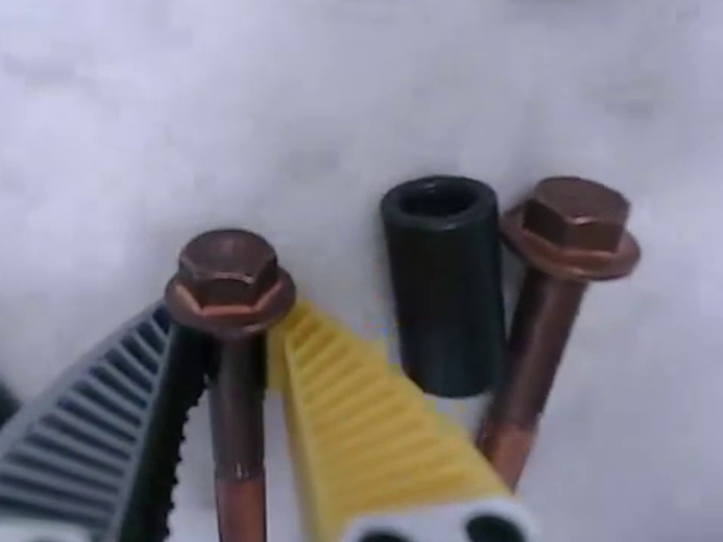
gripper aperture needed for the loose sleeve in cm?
1.7 centimetres
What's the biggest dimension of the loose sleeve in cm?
3.8 centimetres
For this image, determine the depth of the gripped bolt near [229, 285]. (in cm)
9.8 centimetres
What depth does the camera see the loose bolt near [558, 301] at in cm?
11.3 centimetres
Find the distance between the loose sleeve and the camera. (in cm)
10.6 centimetres
